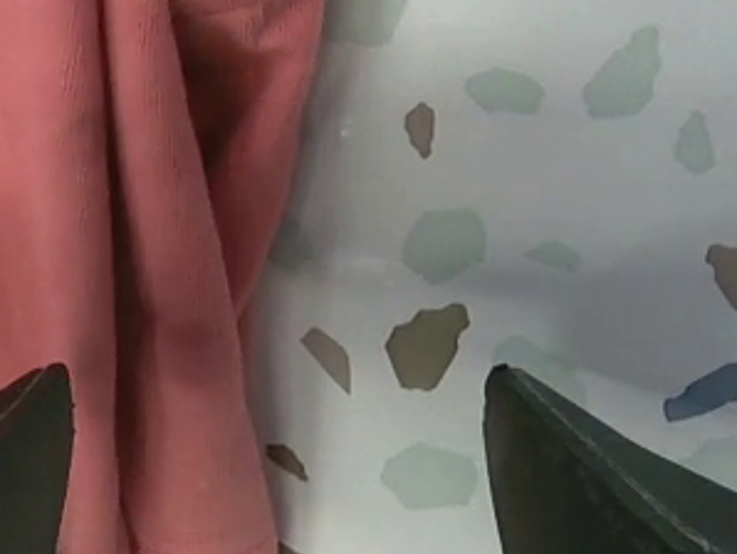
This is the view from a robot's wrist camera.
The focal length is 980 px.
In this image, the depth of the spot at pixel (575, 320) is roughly 15.7 cm.
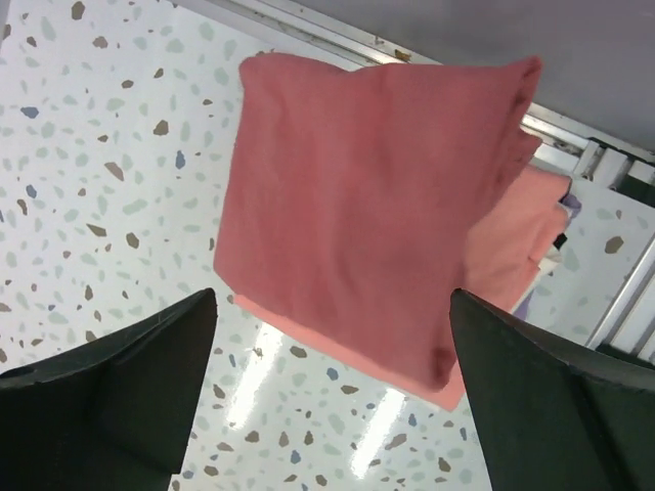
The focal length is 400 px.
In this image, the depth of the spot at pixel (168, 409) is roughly 10.7 cm.
